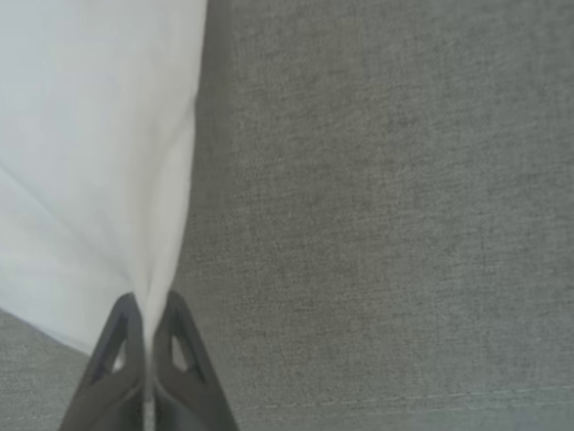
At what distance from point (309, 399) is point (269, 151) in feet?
0.272

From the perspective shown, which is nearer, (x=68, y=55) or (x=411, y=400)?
(x=68, y=55)

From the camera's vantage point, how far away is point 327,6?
0.498 feet

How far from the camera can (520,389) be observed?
16.5 cm

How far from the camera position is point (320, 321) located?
0.528 feet

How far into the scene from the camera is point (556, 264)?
0.157 metres

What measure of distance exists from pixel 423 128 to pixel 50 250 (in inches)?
4.37

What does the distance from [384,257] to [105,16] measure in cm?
10.4

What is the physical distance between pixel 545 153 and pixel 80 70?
0.128m

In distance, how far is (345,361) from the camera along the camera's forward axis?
6.49 inches

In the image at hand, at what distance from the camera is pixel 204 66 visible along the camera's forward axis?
15.2cm

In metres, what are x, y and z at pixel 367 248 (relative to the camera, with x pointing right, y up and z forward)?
(0.023, -0.010, 0.156)

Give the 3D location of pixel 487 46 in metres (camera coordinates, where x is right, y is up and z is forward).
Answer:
(0.050, 0.043, 0.152)

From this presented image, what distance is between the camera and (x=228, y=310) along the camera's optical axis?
6.28 inches

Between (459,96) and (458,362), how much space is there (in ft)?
0.251

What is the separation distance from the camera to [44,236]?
0.460ft

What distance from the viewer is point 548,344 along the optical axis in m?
0.161

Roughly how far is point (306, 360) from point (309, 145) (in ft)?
0.221

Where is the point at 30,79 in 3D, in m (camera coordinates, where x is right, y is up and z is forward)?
(-0.074, 0.041, 0.140)
